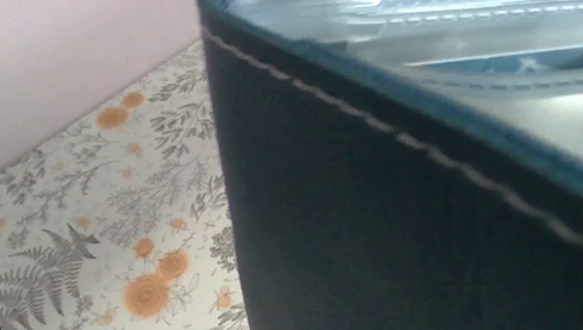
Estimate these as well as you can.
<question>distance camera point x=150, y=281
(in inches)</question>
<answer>20.1 inches</answer>
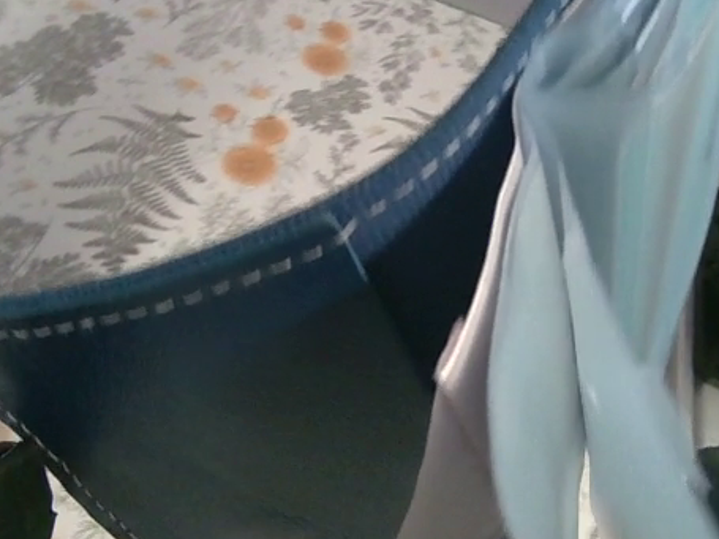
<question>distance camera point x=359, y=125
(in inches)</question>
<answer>22.6 inches</answer>
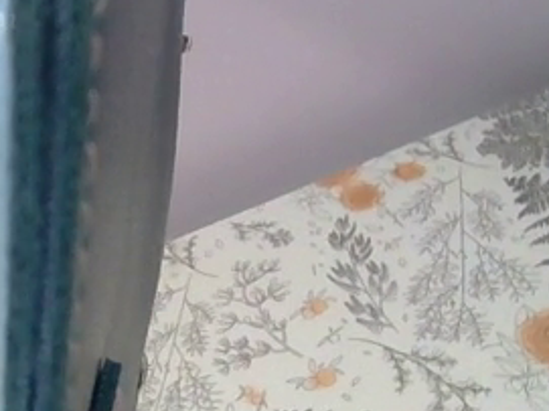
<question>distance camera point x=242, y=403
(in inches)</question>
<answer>21.9 inches</answer>
